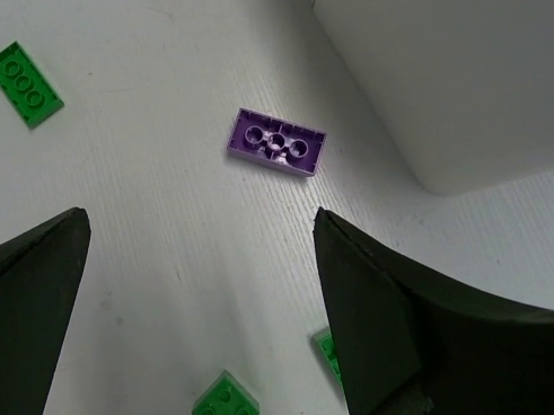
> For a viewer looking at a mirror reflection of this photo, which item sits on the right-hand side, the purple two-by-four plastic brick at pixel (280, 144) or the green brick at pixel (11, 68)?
The green brick.
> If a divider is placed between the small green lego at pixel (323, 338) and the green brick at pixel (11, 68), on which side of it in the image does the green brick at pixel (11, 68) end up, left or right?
Left.
